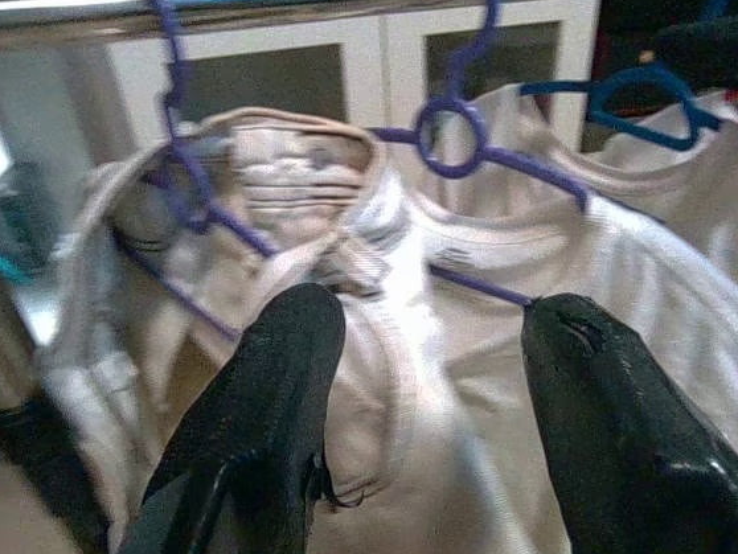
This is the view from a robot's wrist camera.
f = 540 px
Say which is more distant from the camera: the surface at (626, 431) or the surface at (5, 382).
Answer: the surface at (5, 382)
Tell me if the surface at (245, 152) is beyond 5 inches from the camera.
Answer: yes
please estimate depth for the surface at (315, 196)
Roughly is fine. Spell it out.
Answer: nine inches
